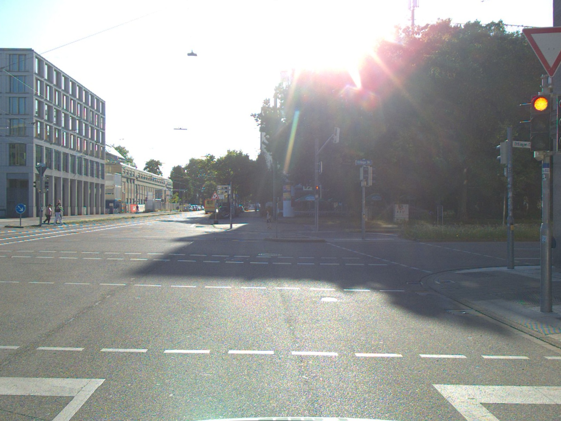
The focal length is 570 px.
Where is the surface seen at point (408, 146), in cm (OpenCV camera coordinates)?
(948, -454, 4214)

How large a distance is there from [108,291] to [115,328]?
10.6ft

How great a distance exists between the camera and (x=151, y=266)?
14.6 meters

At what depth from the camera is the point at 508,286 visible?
11.3 meters

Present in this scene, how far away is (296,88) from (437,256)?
3487cm

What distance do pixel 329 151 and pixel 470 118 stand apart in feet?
41.5

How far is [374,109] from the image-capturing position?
1663 inches

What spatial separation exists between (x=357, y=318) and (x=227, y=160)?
7095 centimetres

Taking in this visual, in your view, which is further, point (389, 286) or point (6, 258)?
point (6, 258)

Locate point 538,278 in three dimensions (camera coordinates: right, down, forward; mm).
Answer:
(5516, 1372, 12187)

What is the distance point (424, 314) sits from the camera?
29.1 feet

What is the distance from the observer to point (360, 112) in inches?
1830

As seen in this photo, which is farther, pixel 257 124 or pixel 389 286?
pixel 257 124

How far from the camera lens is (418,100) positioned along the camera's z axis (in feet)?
137

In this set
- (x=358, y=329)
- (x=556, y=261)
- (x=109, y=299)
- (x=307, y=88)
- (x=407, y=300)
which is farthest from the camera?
(x=307, y=88)

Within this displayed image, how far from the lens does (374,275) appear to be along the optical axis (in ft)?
45.4

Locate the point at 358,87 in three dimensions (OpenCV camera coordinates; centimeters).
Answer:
(629, -944, 4571)

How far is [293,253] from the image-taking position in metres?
19.5

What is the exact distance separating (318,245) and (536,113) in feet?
47.1

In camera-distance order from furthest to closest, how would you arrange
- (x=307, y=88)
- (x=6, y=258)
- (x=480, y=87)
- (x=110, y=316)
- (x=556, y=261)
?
(x=307, y=88), (x=480, y=87), (x=6, y=258), (x=556, y=261), (x=110, y=316)

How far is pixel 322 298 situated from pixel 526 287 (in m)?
4.13

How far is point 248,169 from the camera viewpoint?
75857mm

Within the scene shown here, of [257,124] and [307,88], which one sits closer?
[307,88]
